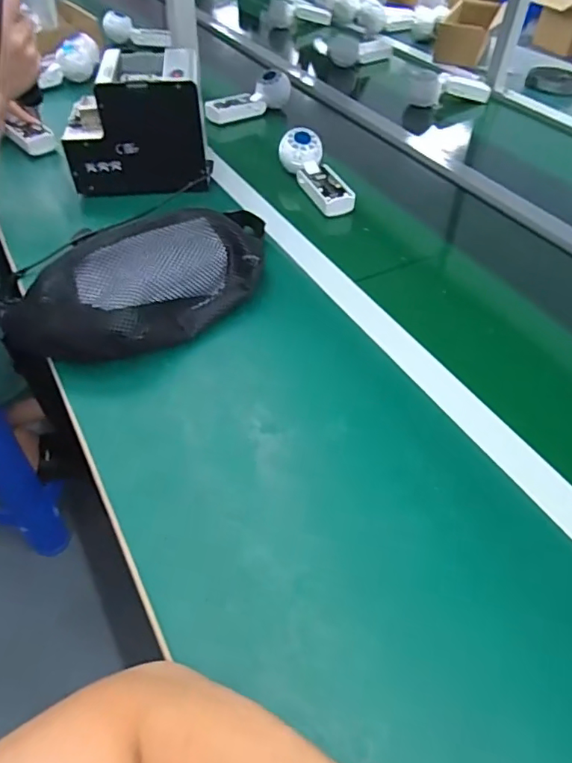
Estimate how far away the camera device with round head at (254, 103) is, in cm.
95.5
